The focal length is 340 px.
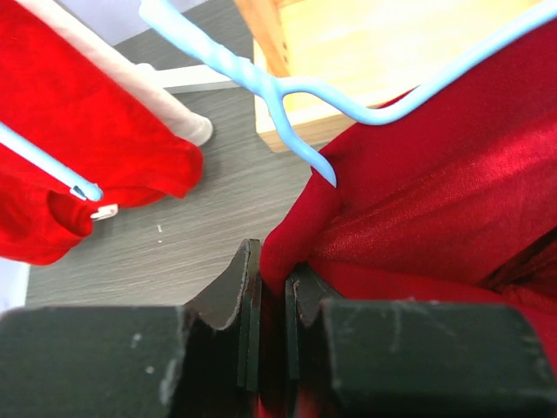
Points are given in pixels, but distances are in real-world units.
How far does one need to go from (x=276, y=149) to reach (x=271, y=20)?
0.150 metres

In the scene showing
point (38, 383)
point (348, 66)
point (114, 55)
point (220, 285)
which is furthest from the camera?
point (348, 66)

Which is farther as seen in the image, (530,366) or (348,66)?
(348,66)

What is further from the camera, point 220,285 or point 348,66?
point 348,66

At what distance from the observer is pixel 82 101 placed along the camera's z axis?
0.275 meters

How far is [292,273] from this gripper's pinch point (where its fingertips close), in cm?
4.3

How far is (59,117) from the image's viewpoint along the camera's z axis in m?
0.278

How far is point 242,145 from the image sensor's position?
0.433m

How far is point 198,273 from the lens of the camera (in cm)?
40.3

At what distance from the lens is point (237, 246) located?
15.54 inches

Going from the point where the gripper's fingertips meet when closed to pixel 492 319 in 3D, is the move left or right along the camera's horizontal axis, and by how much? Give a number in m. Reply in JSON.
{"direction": "right", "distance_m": 0.025}

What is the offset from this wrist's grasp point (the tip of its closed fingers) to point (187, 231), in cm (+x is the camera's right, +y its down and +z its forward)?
(-11.1, 0.7, 27.7)

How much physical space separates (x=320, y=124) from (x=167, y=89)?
0.263 m

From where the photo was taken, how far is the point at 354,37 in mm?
412

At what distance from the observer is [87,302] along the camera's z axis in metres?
0.453

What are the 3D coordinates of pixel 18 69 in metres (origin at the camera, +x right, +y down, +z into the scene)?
(-0.186, -0.101, 0.241)

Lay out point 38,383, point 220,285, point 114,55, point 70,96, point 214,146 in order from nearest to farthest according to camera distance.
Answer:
point 38,383, point 220,285, point 70,96, point 114,55, point 214,146

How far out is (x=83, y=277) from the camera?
0.469 metres

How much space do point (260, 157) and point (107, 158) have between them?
171 mm

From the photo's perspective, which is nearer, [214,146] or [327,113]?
[327,113]

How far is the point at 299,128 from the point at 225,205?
0.427 feet

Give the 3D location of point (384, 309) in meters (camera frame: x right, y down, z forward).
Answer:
(0.011, 0.010, 0.035)

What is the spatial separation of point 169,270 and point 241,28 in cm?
35.6

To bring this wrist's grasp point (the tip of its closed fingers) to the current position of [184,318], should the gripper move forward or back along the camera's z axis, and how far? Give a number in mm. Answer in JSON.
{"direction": "back", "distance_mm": 112}

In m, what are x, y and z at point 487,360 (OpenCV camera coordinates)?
(0.019, 0.014, 0.032)

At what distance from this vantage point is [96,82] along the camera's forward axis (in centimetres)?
26.9

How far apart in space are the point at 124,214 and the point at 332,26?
373 millimetres
